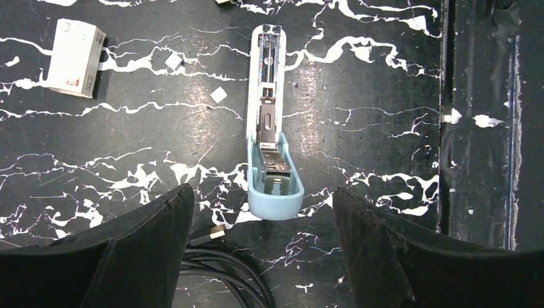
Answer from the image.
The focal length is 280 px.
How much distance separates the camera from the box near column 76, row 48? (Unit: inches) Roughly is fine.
I'd say 8 inches.
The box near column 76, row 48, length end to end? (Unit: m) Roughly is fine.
I make the box near column 76, row 48 about 0.06 meters.
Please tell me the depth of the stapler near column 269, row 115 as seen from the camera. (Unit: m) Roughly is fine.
Estimated at 0.21 meters.
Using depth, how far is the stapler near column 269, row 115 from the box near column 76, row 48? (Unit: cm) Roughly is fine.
~16 centimeters
